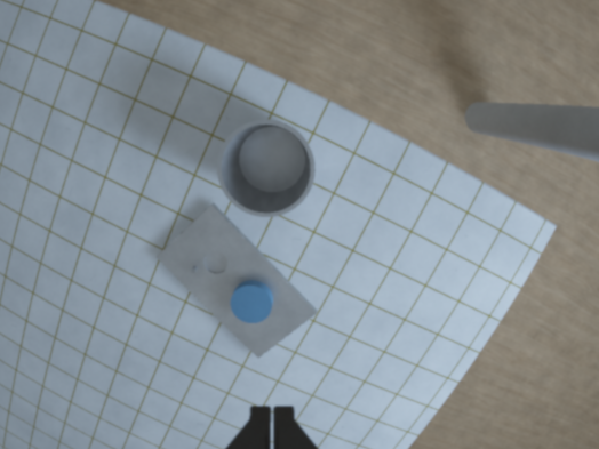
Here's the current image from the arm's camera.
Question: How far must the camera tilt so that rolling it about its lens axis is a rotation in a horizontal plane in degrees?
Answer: Approximately 15 degrees.

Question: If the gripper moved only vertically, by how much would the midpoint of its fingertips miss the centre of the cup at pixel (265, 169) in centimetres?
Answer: Approximately 5 cm.

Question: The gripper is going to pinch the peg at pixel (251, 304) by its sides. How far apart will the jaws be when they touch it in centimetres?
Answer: Approximately 4 cm.

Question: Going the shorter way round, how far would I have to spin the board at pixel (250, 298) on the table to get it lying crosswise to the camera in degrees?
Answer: Approximately 48 degrees.

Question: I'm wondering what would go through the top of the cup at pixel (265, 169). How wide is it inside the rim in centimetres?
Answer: Approximately 8 cm.

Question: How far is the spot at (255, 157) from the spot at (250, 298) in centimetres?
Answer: Approximately 15 cm.

